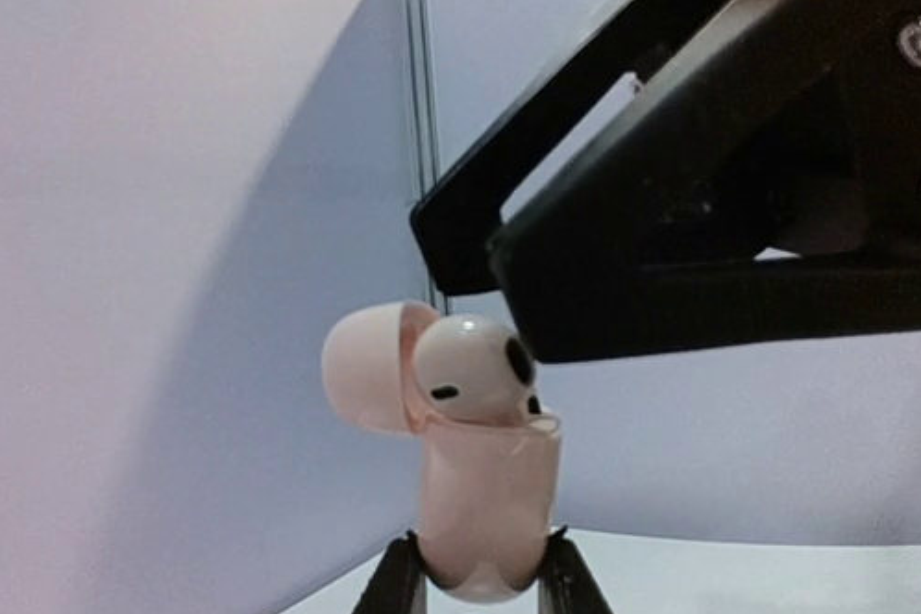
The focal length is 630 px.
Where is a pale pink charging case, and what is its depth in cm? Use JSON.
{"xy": [491, 479], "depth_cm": 7.9}
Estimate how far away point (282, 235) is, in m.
0.70
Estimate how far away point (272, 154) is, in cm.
69.4
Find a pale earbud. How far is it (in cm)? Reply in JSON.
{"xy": [474, 368], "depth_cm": 8.1}
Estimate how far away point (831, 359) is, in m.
0.67
